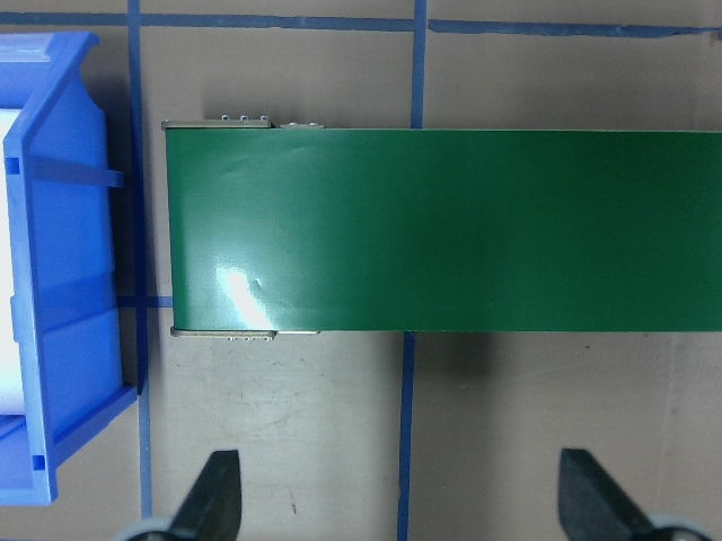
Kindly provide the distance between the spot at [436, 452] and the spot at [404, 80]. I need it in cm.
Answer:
33.3 cm
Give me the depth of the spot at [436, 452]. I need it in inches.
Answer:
19.0 in
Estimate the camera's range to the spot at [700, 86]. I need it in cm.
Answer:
44.5 cm
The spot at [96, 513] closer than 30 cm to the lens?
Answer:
No
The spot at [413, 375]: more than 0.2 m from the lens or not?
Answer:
Yes
